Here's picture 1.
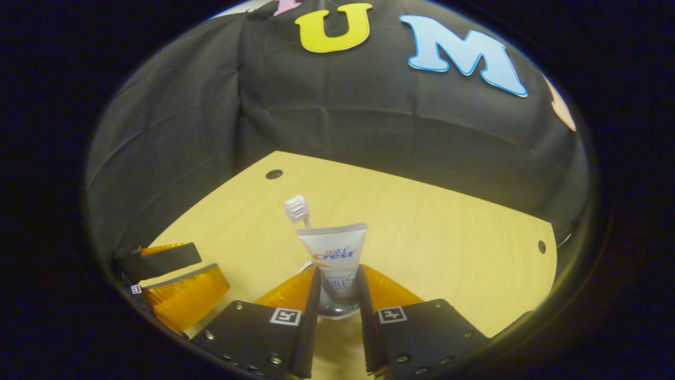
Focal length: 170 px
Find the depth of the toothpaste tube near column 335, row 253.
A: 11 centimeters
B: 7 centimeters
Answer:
A
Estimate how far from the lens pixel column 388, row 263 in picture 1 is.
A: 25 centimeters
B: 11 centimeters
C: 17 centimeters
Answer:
A
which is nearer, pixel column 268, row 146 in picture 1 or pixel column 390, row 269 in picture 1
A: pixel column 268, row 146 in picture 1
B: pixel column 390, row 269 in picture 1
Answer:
B
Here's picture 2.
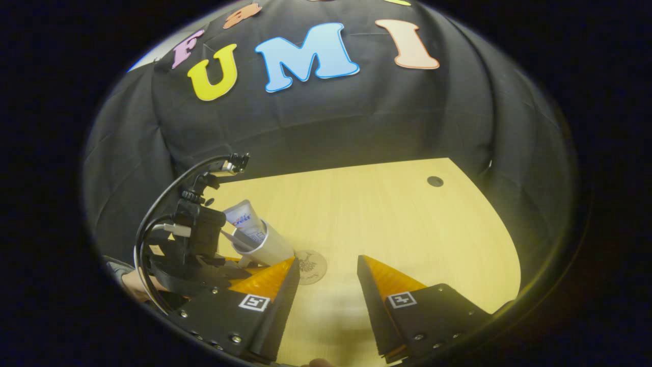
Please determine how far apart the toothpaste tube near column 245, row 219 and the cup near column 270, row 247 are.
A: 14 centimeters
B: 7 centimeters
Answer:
B
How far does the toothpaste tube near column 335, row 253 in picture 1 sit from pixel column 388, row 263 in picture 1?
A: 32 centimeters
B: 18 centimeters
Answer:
B
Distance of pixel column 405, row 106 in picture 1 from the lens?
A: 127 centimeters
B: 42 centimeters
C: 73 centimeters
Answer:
B
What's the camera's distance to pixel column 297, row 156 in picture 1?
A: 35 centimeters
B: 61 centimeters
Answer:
B
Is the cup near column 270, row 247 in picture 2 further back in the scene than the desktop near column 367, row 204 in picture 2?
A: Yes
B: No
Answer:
B
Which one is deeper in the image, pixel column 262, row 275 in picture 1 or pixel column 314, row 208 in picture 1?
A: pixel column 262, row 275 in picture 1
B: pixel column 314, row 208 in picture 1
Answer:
B
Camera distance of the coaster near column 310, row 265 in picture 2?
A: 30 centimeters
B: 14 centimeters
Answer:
A
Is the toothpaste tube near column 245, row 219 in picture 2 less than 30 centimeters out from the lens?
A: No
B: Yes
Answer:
B
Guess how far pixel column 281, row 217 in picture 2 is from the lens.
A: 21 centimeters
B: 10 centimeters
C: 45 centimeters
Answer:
C
